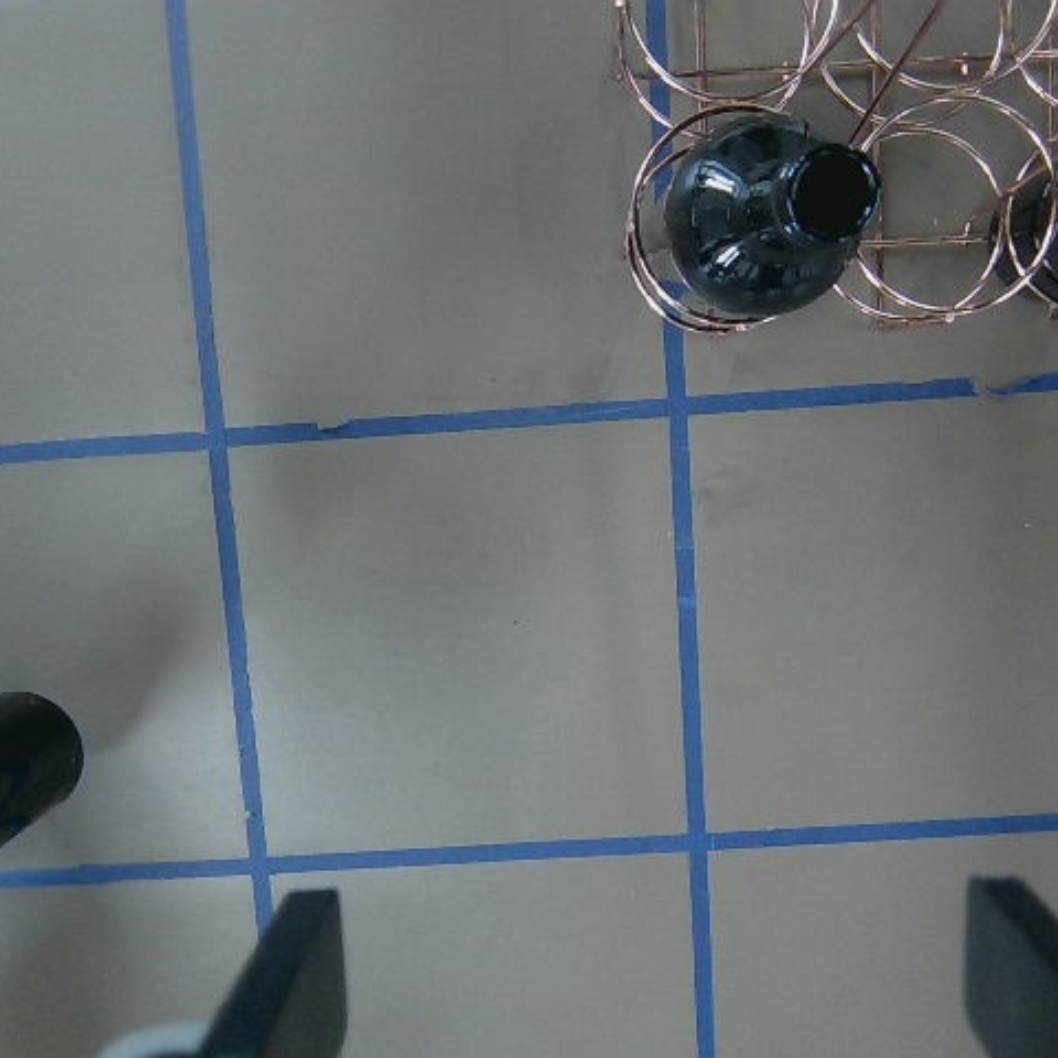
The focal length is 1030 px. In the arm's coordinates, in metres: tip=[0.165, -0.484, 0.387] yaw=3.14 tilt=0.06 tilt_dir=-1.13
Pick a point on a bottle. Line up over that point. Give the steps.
Bottle: at (770, 254)
Where the gripper would land: (614, 592)
Gap right in the picture ≈ 0.054 m
Gap up in the picture ≈ 0.139 m
Picture right, in the arm's axes = (cos(yaw), sin(yaw)) = (cos(3.14), sin(3.14)) = (-1.000, 0.002)
Picture up, in the arm's axes = (-sin(yaw), cos(yaw)) = (-0.002, -1.000)
Move = gap right × picture right + gap up × picture up = 0.054 × (-1.000, 0.002) + 0.139 × (-0.002, -1.000) = (-0.054, -0.139) m
New position = tip + move = (0.165, -0.484) + (-0.054, -0.139) = (0.111, -0.623) m
Distance to move = √((-0.054)² + (-0.139)²) = 0.149 m
Already lined up (within 0.02 m)? 0.149 ≥ 0.02, so no
